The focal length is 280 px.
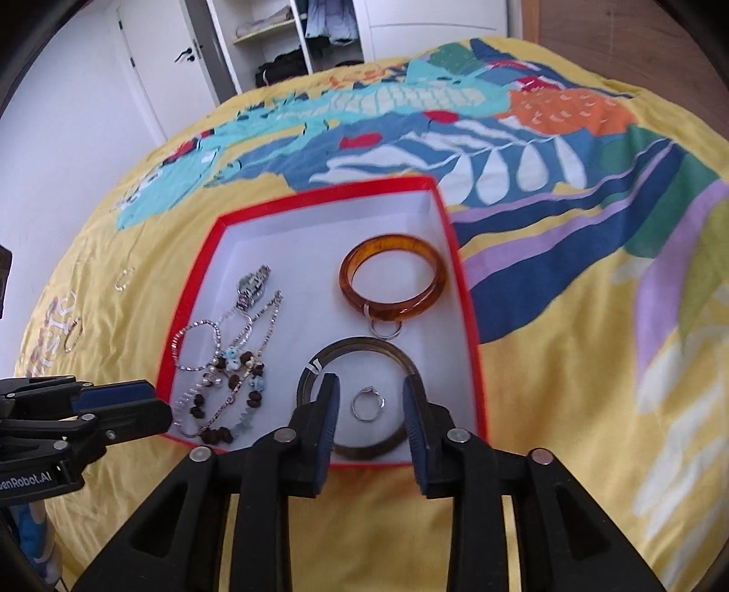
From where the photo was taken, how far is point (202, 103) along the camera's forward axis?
121.2 centimetres

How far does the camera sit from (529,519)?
4.5cm

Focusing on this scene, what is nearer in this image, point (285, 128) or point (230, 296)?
point (230, 296)

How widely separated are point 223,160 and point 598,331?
0.583 metres

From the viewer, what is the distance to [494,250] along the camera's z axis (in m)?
0.197

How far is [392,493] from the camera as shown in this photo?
0.128 m

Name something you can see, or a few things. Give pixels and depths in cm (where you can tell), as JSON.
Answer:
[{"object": "small silver ring", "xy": [368, 402]}, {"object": "dark bangle", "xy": [364, 451]}, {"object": "yellow patterned bed", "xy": [569, 410], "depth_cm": 11.7}, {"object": "amber bangle", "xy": [391, 280]}, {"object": "red box", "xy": [464, 291], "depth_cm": 15.1}]

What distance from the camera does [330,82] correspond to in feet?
2.140

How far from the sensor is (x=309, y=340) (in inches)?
7.45

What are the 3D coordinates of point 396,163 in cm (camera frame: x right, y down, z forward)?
(2.9, -16.3, 28.1)

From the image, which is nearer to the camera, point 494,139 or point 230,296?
point 230,296

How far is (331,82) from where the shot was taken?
64.9 cm

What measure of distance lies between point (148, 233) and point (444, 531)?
510 mm

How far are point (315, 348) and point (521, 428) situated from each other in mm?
138

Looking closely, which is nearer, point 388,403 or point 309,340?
point 388,403

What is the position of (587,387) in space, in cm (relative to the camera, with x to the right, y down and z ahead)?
(12.3, 4.4, 12.1)

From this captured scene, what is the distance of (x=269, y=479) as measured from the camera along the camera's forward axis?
5.6 cm

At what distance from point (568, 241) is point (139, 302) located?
44.2cm
